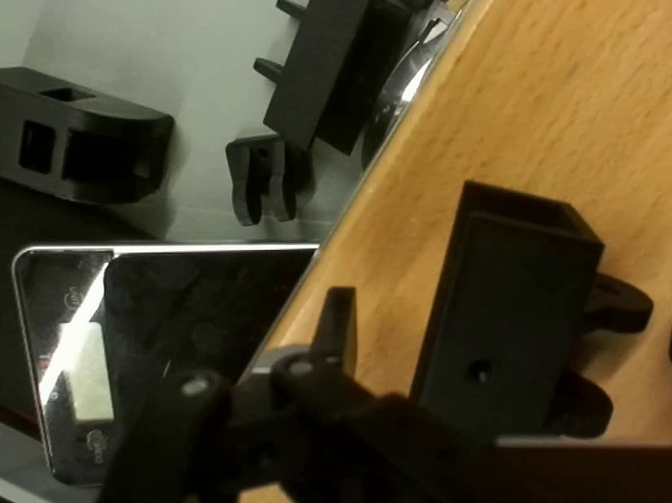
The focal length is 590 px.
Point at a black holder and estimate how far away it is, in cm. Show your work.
Position in the image: (52, 136)
Edges: (40, 191), (75, 85)
Size in the image = √((75 - 40)² + (191 - 85)²) = 112 px
True size ≈ 5.8 cm
Distance from the camera = focal length · true size / size in the image = 590 · 5.8 / 112 = 30.6 cm
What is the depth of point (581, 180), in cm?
16.6
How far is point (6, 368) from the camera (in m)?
0.332
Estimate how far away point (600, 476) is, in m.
0.089
